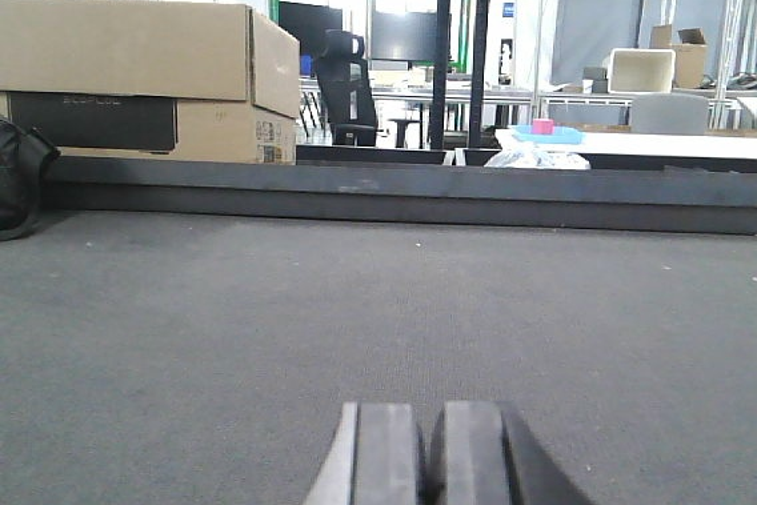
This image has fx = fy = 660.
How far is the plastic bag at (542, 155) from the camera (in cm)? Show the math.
Physical size ≈ 21.6 cm
Edge pixels: (496, 154), (583, 157)
Apparent size = √((583 − 496)² + (157 − 154)²) = 87 px
Distance = focal length × physical size / apparent size = 660 × 21.6 / 87 = 163.9 cm
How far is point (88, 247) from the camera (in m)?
0.80
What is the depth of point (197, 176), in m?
0.94
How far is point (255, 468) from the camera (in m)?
0.38
